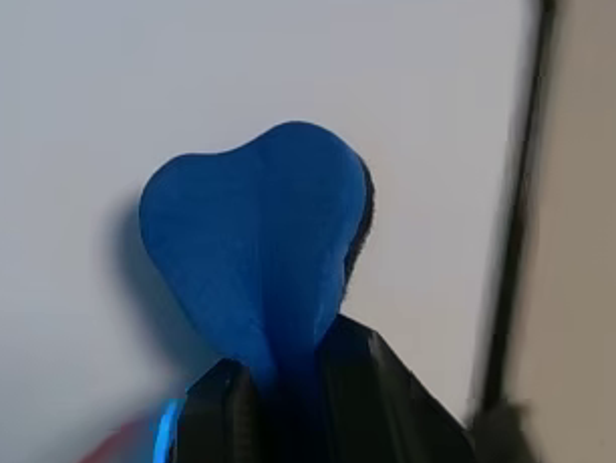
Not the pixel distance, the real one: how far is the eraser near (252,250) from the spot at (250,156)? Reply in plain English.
About 0.019 meters apart.
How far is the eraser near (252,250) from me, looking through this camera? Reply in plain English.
Approximately 0.131 meters.
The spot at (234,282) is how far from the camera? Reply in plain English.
Somewhere near 0.129 meters.
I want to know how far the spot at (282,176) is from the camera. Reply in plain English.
0.137 meters.
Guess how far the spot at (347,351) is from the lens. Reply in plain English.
Close to 0.111 meters.
